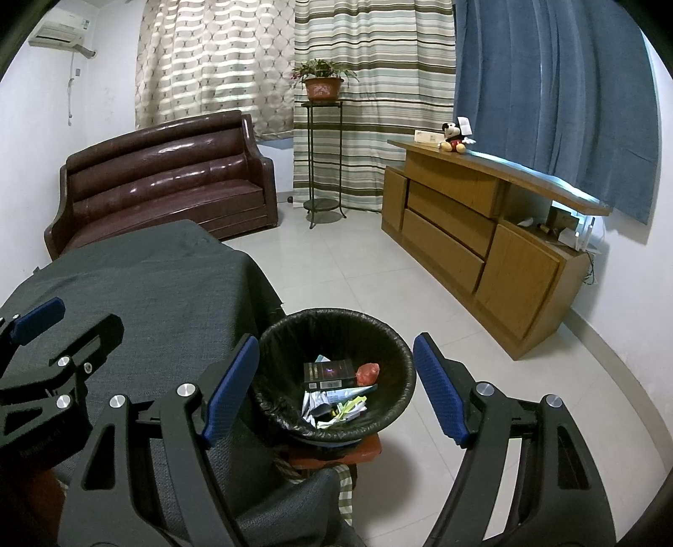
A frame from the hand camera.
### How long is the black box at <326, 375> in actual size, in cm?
8.5 centimeters.

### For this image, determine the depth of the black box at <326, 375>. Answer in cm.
41.2 centimeters.

